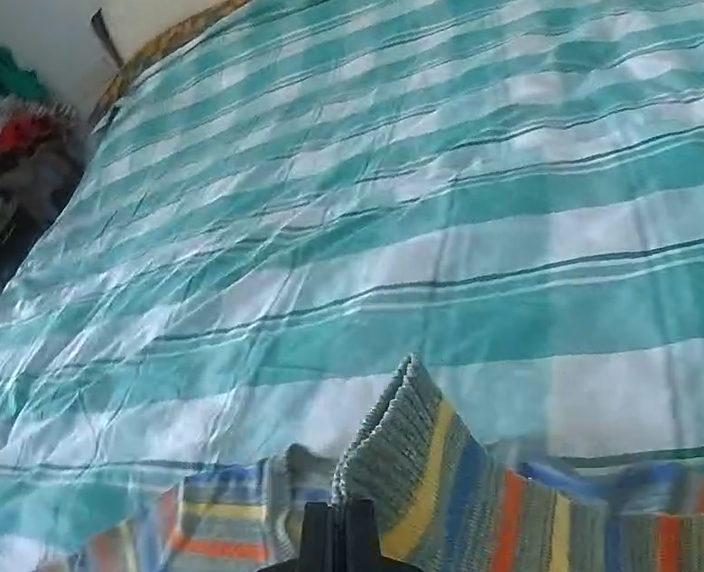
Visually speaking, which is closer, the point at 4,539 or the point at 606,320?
the point at 606,320

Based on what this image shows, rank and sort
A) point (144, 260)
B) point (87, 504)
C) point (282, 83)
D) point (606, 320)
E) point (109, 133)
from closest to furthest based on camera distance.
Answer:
point (606, 320), point (87, 504), point (144, 260), point (282, 83), point (109, 133)

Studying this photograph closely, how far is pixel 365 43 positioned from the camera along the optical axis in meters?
1.094

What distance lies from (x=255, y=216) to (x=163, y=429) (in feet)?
1.202

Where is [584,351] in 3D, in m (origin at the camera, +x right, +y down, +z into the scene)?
(0.150, 0.038, 0.335)

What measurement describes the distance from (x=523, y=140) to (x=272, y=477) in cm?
44.7

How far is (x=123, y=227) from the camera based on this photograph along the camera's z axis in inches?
41.80

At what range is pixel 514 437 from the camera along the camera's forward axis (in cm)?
31.0

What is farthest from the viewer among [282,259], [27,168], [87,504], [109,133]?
[27,168]

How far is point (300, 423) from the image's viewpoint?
0.400 metres

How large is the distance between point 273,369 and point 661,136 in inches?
17.10

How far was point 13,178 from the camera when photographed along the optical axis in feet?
6.410

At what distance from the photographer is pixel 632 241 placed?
0.390 meters

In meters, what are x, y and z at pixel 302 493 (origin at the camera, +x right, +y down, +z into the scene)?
(-0.032, 0.136, 0.345)

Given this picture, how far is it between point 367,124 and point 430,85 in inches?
4.75

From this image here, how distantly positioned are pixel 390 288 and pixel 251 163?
55.4 centimetres

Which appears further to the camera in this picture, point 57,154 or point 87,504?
point 57,154

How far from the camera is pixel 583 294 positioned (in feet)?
1.227

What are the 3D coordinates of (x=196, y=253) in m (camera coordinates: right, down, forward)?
(-0.216, -0.049, 0.756)

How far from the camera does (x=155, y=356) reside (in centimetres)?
58.9

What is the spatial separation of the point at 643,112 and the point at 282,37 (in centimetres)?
96.2

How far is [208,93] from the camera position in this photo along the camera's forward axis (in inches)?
52.25

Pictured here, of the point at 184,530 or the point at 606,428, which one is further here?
the point at 184,530
